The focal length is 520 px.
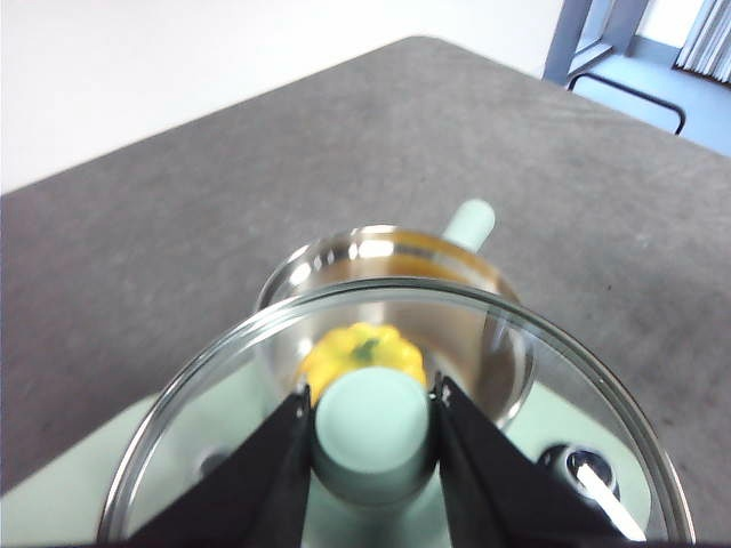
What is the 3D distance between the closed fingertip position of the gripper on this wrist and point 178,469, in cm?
8.1

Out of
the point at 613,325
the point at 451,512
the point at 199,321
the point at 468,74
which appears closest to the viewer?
the point at 451,512

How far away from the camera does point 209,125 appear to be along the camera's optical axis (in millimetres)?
682

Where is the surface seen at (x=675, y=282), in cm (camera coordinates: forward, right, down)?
(54.0, 31.2, 0.8)

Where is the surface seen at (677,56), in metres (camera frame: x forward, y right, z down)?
(2.582, 1.507, -1.084)

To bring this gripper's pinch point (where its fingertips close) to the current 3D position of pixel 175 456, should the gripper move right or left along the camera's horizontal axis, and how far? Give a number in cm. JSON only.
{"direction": "left", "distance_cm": 6.4}

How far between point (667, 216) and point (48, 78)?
0.695 metres

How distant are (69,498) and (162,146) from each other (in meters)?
0.475

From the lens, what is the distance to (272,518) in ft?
0.257

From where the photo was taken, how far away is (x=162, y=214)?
549 millimetres

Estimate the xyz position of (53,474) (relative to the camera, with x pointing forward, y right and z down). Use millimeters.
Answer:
(267, -165, 103)

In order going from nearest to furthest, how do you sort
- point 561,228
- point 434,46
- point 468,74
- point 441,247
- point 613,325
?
point 441,247
point 613,325
point 561,228
point 468,74
point 434,46

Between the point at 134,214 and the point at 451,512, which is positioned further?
the point at 134,214

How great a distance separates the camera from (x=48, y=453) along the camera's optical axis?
360 millimetres

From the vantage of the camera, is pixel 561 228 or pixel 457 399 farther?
pixel 561 228

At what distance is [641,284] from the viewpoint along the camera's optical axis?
1.750 feet

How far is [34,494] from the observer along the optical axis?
259 mm

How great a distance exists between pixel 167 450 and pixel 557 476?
236 mm

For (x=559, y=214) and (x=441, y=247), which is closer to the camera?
(x=441, y=247)

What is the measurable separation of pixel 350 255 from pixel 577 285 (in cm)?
29.3

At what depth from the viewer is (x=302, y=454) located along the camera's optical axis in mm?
96

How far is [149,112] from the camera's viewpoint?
0.632 meters

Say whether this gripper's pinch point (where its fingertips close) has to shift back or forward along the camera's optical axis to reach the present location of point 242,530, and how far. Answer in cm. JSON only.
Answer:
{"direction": "back", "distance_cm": 5.4}

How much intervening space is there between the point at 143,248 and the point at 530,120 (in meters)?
0.553

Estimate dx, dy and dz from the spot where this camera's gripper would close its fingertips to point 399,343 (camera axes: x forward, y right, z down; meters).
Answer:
(0.076, 0.009, -0.003)

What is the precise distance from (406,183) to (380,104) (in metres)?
0.192

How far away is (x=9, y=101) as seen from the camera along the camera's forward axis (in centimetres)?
50.9
